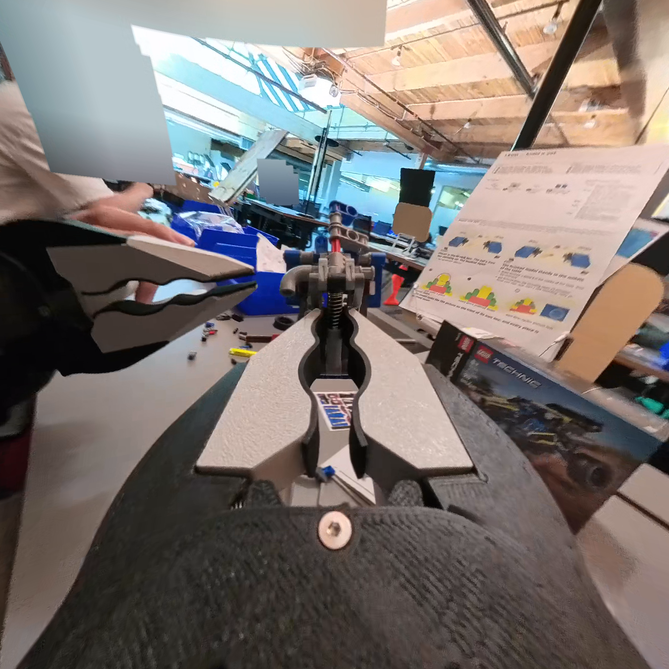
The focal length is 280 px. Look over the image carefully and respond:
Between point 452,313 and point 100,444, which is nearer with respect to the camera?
point 100,444

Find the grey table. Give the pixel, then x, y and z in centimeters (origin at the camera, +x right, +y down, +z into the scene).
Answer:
[108, 416], at (-23.5, 8.5, 29.2)

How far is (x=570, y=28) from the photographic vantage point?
0.688 metres

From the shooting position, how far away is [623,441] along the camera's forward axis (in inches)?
10.71

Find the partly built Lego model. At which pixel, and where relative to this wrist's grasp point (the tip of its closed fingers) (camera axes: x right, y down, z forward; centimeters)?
[333, 267], offset (0.0, -1.7, -2.2)

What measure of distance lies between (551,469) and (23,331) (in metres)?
0.479

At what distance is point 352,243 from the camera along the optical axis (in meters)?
0.147

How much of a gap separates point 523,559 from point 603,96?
6468mm

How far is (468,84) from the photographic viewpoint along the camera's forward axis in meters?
4.813

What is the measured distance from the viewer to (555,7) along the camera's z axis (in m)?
3.001

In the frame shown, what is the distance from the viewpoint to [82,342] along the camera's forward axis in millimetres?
169

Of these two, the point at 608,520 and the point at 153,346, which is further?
the point at 608,520

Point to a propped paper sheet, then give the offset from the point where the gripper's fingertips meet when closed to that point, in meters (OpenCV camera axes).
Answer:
(543, 235), offset (0.368, -0.159, 0.341)

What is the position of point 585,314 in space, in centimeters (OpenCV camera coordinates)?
(37.5, -3.0, 42.0)

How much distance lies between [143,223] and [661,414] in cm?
197.5

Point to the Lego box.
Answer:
[524,390]

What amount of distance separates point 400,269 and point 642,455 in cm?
213.2

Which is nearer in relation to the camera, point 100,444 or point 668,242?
point 100,444

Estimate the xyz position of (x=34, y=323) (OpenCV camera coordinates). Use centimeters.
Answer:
(-17.0, -0.6, 15.9)

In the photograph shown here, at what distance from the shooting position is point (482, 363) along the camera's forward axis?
0.387 metres

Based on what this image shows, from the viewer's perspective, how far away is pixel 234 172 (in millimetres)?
1422
